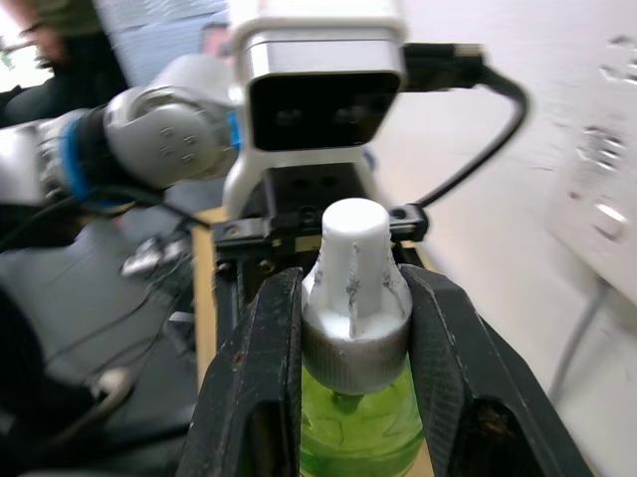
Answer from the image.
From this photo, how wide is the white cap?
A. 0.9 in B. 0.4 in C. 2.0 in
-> A
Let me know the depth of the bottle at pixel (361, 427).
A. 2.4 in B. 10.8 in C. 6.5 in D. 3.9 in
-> D
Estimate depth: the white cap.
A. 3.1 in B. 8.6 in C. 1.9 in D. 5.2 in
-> A
